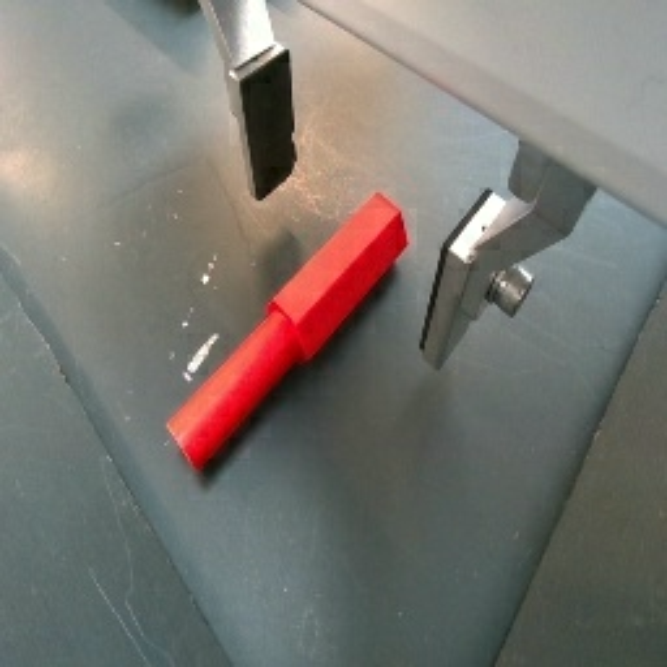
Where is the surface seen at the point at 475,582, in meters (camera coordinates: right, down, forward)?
(0.044, 0.055, 0.118)

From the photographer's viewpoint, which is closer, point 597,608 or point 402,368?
point 597,608

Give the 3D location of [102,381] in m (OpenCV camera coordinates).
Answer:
(-0.081, 0.013, 0.147)

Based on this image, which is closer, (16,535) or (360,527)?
(16,535)

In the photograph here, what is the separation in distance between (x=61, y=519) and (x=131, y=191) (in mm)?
122

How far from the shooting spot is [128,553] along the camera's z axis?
0.356 ft

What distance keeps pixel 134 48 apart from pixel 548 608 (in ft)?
0.937

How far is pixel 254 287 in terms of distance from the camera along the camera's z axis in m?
0.164

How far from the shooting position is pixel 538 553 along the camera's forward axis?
4.77 inches

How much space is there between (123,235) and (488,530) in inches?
6.60

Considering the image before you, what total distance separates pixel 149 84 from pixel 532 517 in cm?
24.1

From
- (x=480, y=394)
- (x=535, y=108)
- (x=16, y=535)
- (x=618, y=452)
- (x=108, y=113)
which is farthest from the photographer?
(x=108, y=113)

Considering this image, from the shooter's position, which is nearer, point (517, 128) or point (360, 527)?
point (517, 128)

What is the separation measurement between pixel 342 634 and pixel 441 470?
0.159 feet

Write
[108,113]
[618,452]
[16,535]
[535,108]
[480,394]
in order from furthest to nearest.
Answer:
1. [108,113]
2. [480,394]
3. [618,452]
4. [16,535]
5. [535,108]

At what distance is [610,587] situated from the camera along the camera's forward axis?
100 mm

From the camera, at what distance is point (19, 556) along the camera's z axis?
95 millimetres

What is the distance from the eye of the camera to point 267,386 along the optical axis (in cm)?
13.3

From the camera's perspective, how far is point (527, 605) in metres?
0.107

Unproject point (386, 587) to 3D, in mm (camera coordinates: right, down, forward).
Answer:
(18, 56, 118)

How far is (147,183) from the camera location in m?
0.191

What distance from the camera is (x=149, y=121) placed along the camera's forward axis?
0.211m

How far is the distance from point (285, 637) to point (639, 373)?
0.422 feet
